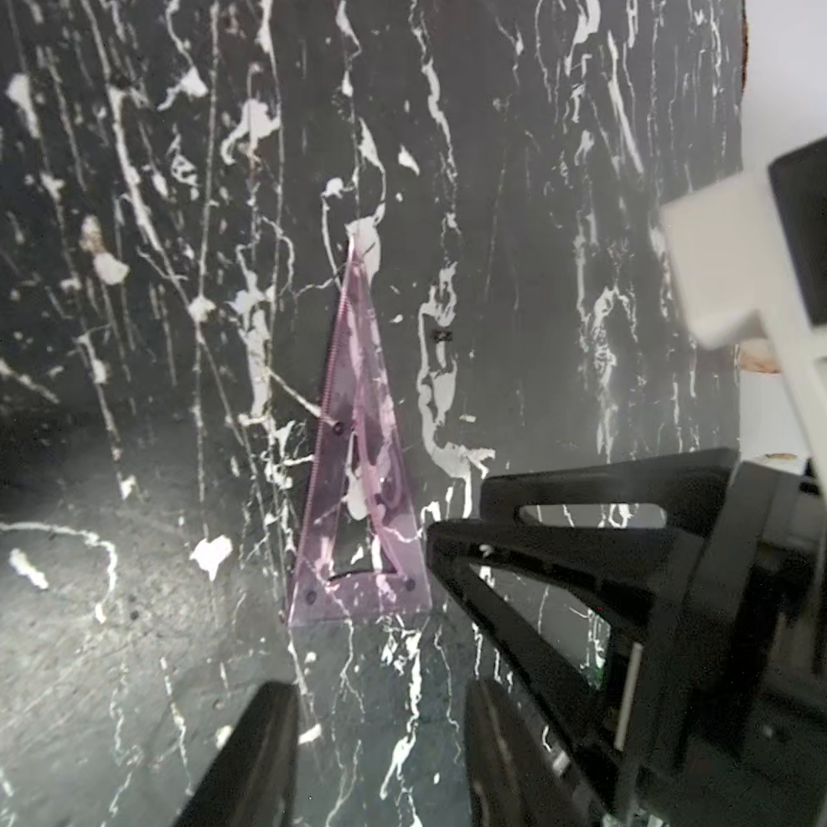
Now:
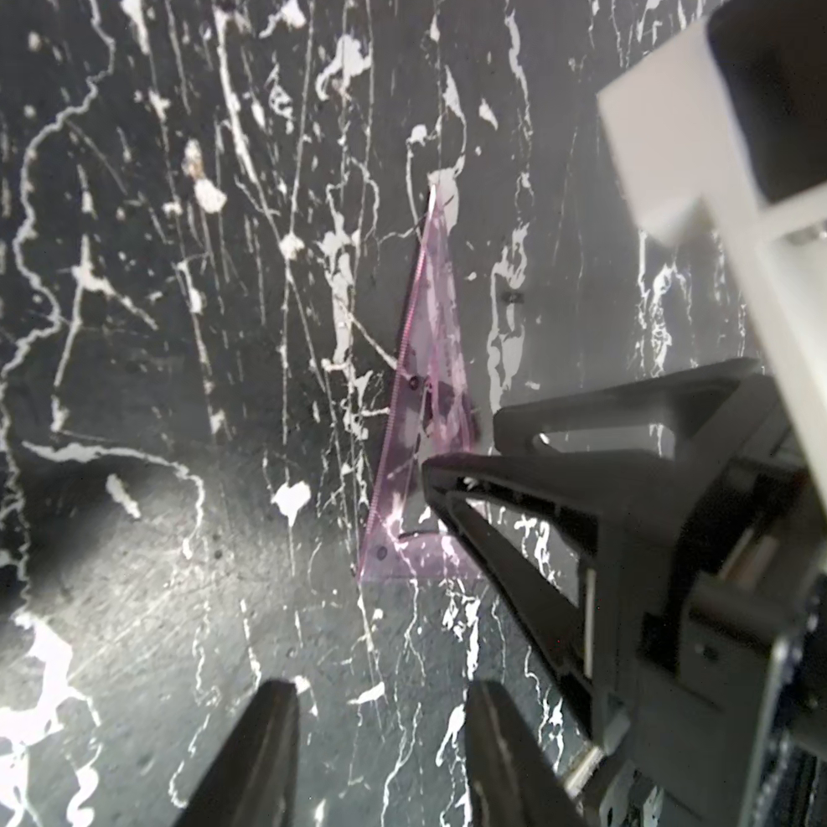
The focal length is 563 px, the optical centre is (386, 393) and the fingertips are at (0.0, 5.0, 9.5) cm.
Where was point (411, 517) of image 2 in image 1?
[342, 559]
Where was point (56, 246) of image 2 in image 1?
out of view
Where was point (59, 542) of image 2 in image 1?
out of view
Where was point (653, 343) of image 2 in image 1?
[596, 365]
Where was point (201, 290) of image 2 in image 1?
[105, 360]
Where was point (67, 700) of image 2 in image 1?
out of view
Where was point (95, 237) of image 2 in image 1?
out of view
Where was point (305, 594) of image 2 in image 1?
[230, 645]
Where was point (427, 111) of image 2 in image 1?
[342, 164]
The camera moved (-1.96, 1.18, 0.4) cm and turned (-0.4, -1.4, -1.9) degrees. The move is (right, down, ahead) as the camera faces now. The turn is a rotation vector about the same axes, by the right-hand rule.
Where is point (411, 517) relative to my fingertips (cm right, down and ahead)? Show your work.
Match in image 1: (342, 559)
Lens distortion: small
With the camera's turn undone = (342, 559) rotated by (0.4, 1.4, 1.9) degrees = (350, 553)
Disparity in x = 350 - 411 = -61 px
Pixels from centre = 350 - 386 = -36 px
Depth = (focal length * move right - pixels from centre * move ahead) / disparity = (563 * (-1.96) - (-36) * 0.4) / (-61) = (-1103.48 - (-14.4)) / (-61) = -1089.08 / (-61) = 17.9 cm
Right of the camera ~ 0.8 cm
Down from the camera ~ 3.7 cm
From the fingertips = (right, down, depth) - fingertips = (0.8, 3.7, 17.9) - (0.0, 5.0, 9.5) = (0.8, -1.3, 8.4) cm
Between the fingers? no
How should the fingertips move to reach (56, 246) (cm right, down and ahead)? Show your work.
Match in image 1: out of view, so can't triangulate
Depth by eye ~ 10.7 cm
Right of the camera ~ -6.3 cm
Down from the camera ~ -2.6 cm
From the fingertips = (right, down, depth) - fingertips = (-6.3, -2.6, 10.7) - (0.0, 5.0, 9.5) = (-6.3, -7.6, 1.2) cm
Between the fingers? no
